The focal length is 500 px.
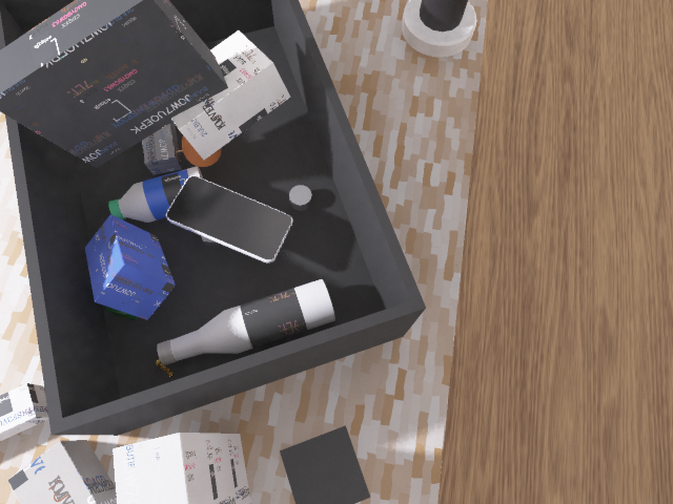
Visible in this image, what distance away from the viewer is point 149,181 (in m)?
0.717

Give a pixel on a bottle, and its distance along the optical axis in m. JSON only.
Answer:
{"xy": [255, 323], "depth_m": 0.645}

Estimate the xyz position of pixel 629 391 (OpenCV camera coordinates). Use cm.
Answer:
(81.2, 38.6, 139.0)

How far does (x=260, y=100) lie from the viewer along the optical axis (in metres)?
0.663

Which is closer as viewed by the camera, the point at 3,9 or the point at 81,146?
the point at 81,146

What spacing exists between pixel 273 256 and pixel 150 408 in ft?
0.791

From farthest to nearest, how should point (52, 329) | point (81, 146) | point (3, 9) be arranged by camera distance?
point (3, 9) > point (81, 146) > point (52, 329)

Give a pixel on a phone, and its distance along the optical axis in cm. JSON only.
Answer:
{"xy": [229, 218], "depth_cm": 69.0}

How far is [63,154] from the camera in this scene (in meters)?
0.745

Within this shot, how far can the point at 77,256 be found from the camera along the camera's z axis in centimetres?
67.2

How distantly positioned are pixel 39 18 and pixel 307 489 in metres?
0.759

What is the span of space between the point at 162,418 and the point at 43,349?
187 millimetres

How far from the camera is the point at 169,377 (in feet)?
2.219

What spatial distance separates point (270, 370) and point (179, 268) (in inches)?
9.52

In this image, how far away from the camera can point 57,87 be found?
541 mm

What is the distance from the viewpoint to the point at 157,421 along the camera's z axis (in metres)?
0.656

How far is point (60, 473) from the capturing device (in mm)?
572

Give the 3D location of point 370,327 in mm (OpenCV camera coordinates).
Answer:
(37, 81, 540)

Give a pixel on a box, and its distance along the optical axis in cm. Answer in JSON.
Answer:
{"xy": [127, 269], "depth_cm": 57.7}
